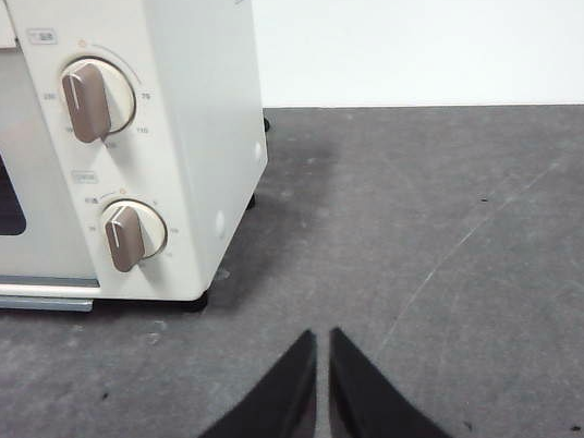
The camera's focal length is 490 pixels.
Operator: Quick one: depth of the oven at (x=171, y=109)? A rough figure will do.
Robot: 10 inches, roughly.
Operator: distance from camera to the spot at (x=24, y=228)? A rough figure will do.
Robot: Depth: 12 inches.
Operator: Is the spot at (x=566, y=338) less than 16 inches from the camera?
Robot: Yes.
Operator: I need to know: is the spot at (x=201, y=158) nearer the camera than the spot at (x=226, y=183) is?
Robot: Yes.
